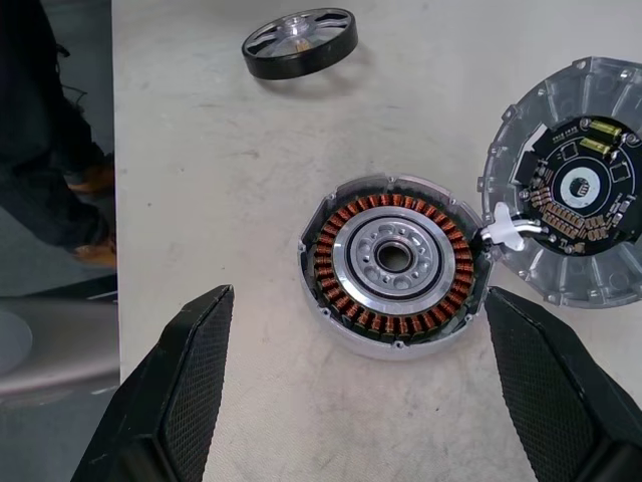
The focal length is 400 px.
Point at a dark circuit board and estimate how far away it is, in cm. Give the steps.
Position in the image: (578, 176)
Opposite edges: (577, 118), (577, 254)
Apparent size = 254 - 118 = 136 px
Real size ≈ 5.1 cm
Depth = focal length · real size / apparent size = 400 · 5.1 / 136 = 15.0 cm
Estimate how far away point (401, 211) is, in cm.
20.0
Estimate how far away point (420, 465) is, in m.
0.165
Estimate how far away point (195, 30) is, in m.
0.329
